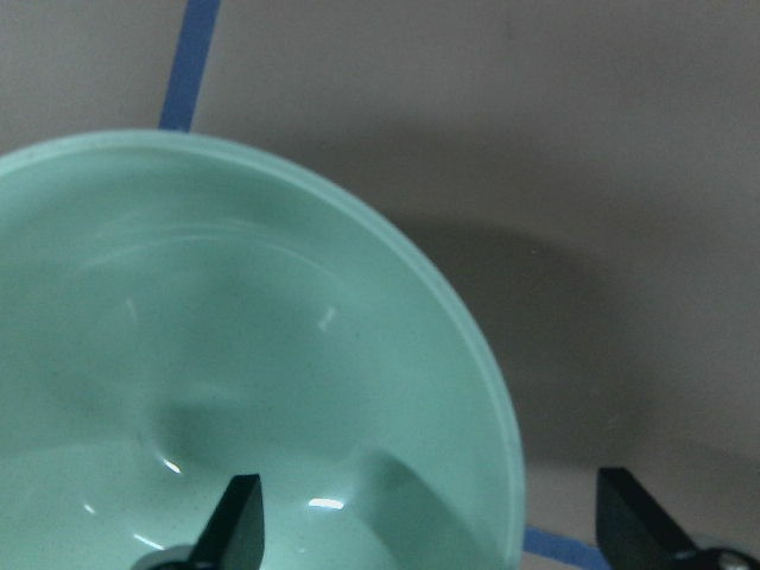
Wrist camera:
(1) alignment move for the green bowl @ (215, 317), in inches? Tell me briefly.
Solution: Slide 2.5in to the left and 1.8in up.
